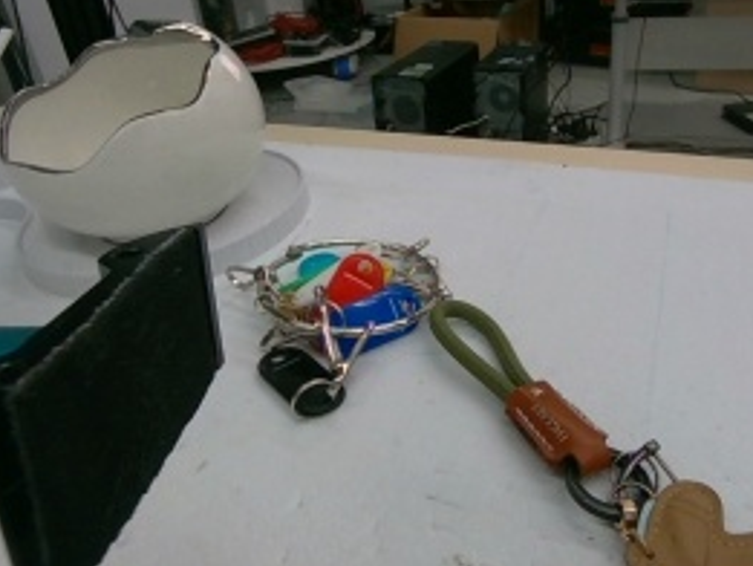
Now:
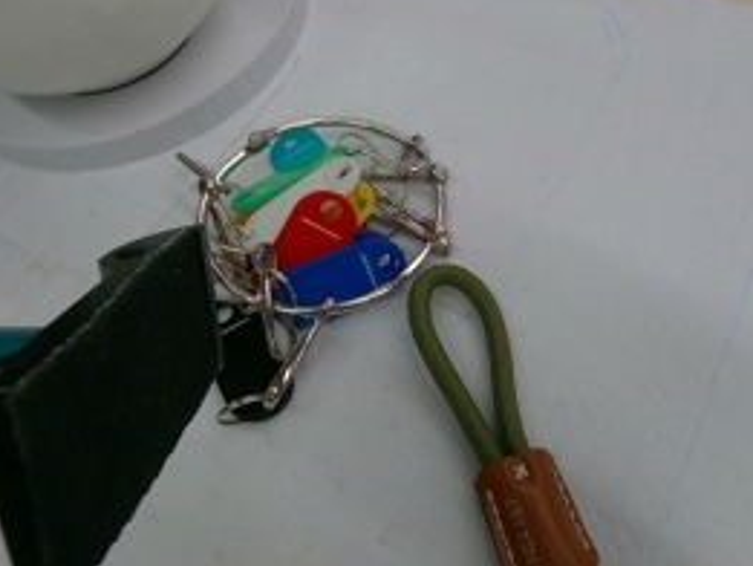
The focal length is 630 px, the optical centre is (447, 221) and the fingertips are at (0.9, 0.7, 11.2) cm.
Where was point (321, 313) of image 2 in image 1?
[366, 332]
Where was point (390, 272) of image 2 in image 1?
[410, 311]
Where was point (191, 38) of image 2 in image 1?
[230, 206]
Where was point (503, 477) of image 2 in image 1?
[525, 397]
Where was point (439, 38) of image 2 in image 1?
[414, 201]
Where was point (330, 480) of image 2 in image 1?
[388, 442]
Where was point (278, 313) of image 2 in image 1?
[333, 334]
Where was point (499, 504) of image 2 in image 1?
[527, 413]
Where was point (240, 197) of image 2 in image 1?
[285, 286]
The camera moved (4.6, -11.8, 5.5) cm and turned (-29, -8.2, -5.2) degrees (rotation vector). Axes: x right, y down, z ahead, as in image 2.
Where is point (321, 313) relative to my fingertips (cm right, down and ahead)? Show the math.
Same point in image 1: (366, 332)
Lens distortion: small
Without the rotation = (366, 332) rotated by (29, 8.2, 5.2) degrees = (462, 0)
Parallax in y = 0 - 313 = -313 px
Pixels from centre = 0 - 221 = -221 px
Depth = (focal length × move down - pixels from centre × move ahead) / parallax = (630 × (-11.8) - (-221) × 5.5) / (-313) = (-7434 - (-1215.5)) / (-313) = -6218.5 / (-313) = 19.9 cm
Right of the camera = (x - centre x) × depth / focal length = (321 - 447) × 19.9 / 630 = -4.0 cm
Down from the camera = (y - centre y) × depth / focal length = (313 - 221) × 19.9 / 630 = 2.9 cm
Offset = (right, down, depth) - fingertips = (-4.0, 2.9, 19.9) - (0.9, 0.7, 11.2) = (-4.9, 2.2, 8.7) cm
Between the fingers? no
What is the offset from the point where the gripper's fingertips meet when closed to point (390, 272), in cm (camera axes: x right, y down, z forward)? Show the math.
Same point in image 1: (410, 311)
Lens distortion: small
Without the rotation = (410, 311) rotated by (29, 8.2, 5.2) degrees = (510, -19)
Parallax in y = -19 - 272 = -291 px
Pixels from centre = -19 - 221 = -240 px
Depth = (focal length × move down - pixels from centre × move ahead) / parallax = (630 × (-11.8) - (-240) × 5.5) / (-291) = (-7434 - (-1320)) / (-291) = -6114 / (-291) = 21.0 cm
Right of the camera = (x - centre x) × depth / focal length = (390 - 447) × 21.0 / 630 = -1.9 cm
Down from the camera = (y - centre y) × depth / focal length = (272 - 221) × 21.0 / 630 = 1.7 cm
Offset = (right, down, depth) - fingertips = (-1.9, 1.7, 21.0) - (0.9, 0.7, 11.2) = (-2.8, 1.0, 9.8) cm
Between the fingers? no
